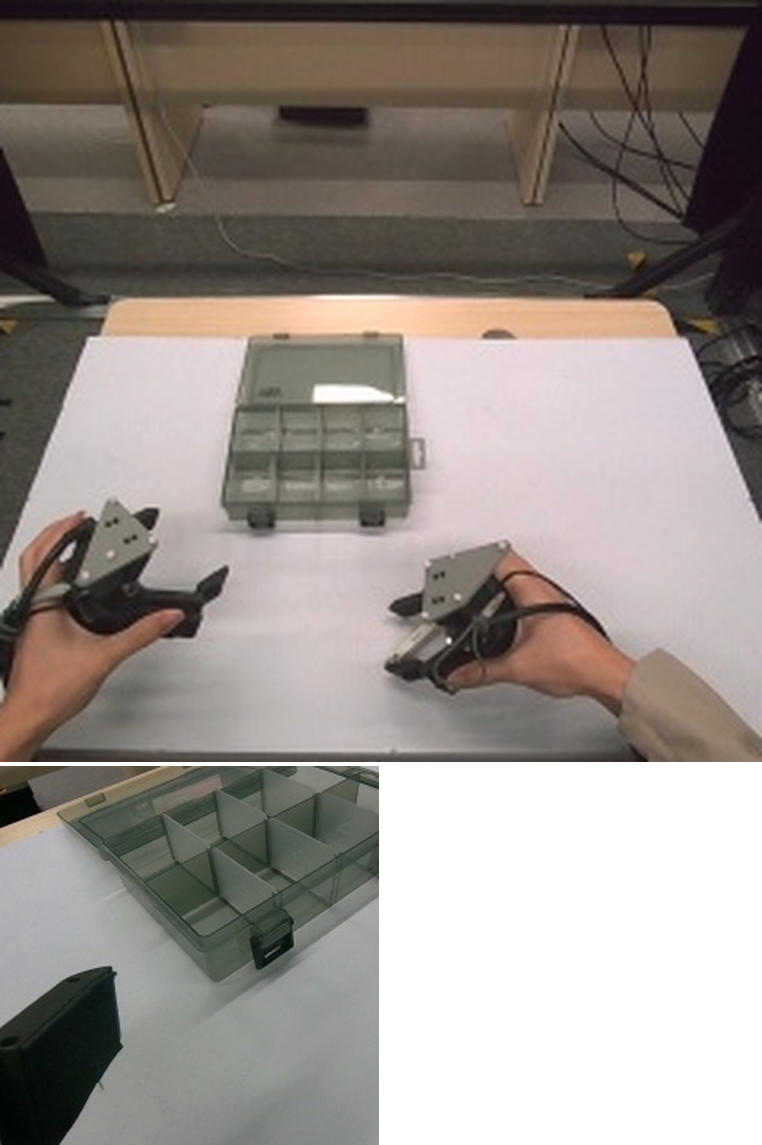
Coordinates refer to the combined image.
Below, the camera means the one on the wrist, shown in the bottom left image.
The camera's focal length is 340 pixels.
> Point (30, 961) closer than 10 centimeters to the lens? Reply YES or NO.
NO
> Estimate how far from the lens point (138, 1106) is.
Its depth is about 16.5 centimeters.
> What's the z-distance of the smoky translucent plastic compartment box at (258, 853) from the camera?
Maybe 24.2 centimeters.
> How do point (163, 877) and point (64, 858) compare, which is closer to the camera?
Point (163, 877) is closer.
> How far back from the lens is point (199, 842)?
Around 22.4 centimeters.
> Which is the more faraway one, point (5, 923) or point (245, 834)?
Looks like point (5, 923).
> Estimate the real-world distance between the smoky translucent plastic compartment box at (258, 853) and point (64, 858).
roughly 18.1 centimeters
